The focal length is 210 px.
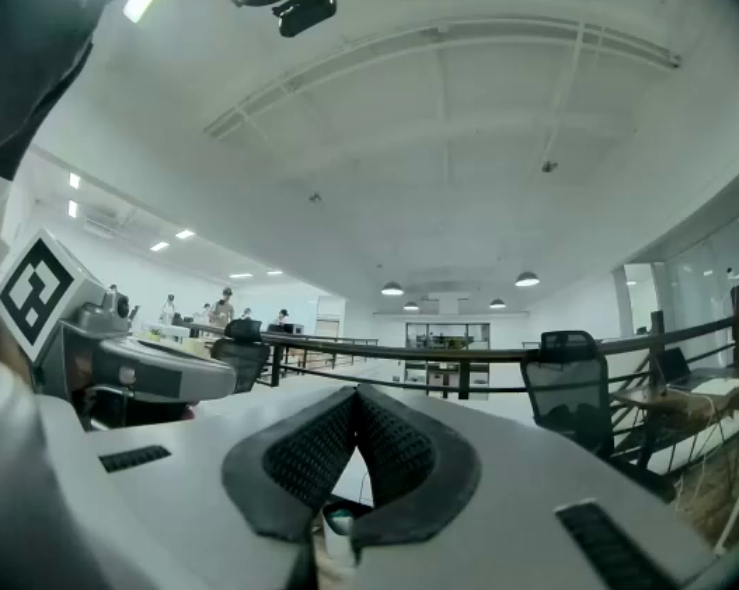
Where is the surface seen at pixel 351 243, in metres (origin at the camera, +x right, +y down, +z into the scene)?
(-0.428, -1.222, 4.892)

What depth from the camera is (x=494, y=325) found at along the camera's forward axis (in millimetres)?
6067

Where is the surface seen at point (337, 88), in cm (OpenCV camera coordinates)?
(-33.6, -222.8, 170.4)

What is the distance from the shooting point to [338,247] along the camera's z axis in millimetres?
4827

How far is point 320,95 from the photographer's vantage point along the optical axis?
1.777 metres

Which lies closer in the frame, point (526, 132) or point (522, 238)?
point (526, 132)

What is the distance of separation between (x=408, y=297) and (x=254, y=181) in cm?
558.2

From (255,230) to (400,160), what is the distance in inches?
104.82

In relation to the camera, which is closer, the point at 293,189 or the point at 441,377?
the point at 293,189

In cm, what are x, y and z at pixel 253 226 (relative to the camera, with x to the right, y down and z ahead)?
(-202.0, -117.8, 328.5)

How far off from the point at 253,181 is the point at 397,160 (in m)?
2.199

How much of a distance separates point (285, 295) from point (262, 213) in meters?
3.484

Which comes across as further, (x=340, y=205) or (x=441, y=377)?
(x=441, y=377)

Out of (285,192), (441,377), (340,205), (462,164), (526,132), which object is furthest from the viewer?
(441,377)

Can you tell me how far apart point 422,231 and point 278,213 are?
288.8cm

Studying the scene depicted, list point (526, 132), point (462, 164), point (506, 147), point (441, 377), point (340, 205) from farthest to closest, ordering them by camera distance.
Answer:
point (441, 377) → point (340, 205) → point (462, 164) → point (506, 147) → point (526, 132)

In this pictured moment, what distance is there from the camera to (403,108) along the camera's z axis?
6.319ft

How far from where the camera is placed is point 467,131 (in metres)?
2.083

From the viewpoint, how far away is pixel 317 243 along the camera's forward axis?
437.7 centimetres

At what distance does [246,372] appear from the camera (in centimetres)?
127.5

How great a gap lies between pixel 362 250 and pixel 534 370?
4606 millimetres

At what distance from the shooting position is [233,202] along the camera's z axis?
9.264ft

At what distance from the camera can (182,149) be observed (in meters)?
1.905
